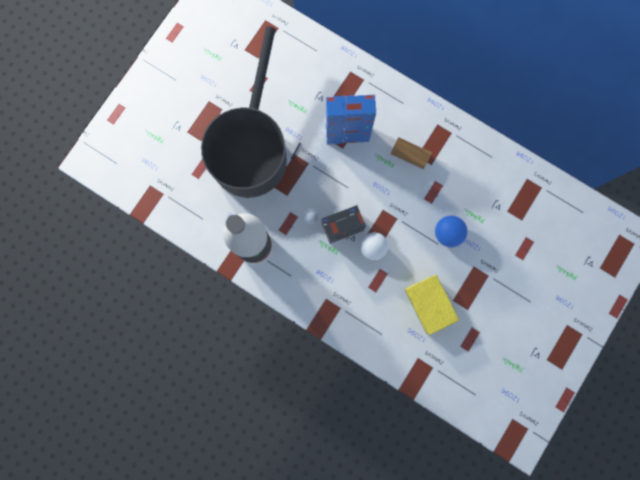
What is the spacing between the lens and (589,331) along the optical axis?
1.214 m

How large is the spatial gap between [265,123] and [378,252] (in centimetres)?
36.2

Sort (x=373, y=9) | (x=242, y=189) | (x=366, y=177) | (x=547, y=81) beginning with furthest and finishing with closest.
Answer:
(x=373, y=9), (x=547, y=81), (x=366, y=177), (x=242, y=189)

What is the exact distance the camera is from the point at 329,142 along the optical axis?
49.53 inches

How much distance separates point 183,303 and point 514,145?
1.164 m

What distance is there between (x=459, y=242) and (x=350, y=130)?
1.041 ft

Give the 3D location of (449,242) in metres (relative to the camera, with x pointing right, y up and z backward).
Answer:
(0.263, -0.005, -1.187)

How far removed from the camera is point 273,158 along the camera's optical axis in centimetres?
126.3

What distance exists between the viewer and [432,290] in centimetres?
118.7

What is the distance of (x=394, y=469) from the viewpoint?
1.848 metres

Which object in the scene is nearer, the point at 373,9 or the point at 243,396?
the point at 373,9

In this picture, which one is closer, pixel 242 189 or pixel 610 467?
pixel 242 189

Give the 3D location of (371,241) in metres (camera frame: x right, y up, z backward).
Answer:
(0.104, -0.003, -1.186)

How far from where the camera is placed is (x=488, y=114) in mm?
1921

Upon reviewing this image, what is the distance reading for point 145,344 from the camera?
1.905 metres

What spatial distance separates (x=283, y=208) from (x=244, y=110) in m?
0.219

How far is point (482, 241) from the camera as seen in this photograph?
4.071 feet
